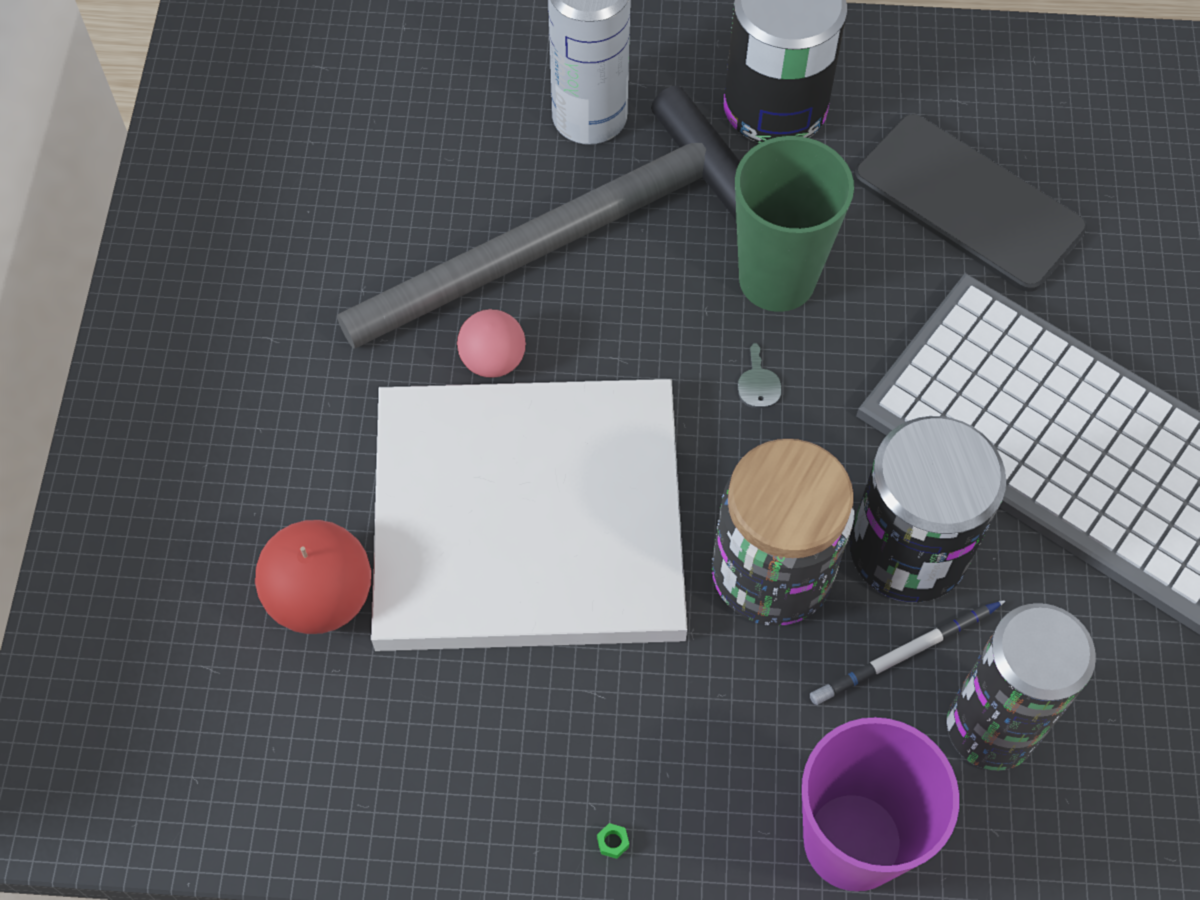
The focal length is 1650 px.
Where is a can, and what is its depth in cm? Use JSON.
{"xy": [782, 66], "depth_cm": 108.8}
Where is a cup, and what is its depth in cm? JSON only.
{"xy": [793, 200], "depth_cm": 108.2}
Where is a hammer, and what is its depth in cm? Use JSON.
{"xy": [561, 222], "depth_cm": 110.7}
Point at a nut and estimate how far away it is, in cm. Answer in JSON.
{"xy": [618, 832], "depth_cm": 93.7}
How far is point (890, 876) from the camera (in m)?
0.860
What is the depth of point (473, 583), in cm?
99.2
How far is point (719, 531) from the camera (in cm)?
95.6
